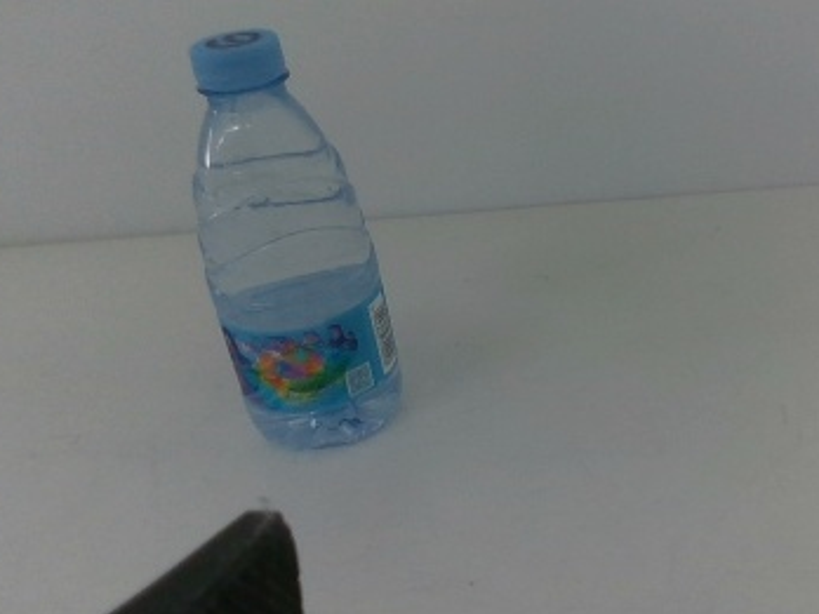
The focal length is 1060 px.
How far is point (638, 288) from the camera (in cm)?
54.8
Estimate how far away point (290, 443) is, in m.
0.446
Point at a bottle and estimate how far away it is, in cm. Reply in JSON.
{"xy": [288, 248], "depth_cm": 40.8}
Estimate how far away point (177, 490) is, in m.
0.431
